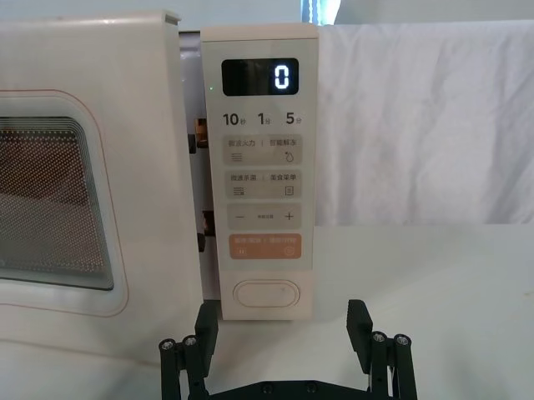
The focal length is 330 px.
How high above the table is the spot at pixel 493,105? 17.4 cm
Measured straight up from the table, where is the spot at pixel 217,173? 15.0 cm
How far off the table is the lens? 21.8 cm
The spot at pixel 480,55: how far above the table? 25.2 cm
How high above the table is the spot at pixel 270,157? 16.3 cm
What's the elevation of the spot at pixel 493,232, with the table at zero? 0.0 cm
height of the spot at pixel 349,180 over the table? 4.1 cm
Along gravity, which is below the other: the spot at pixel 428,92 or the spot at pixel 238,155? the spot at pixel 238,155
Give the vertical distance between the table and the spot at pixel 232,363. 0.0 cm
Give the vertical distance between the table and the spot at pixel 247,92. 20.8 cm
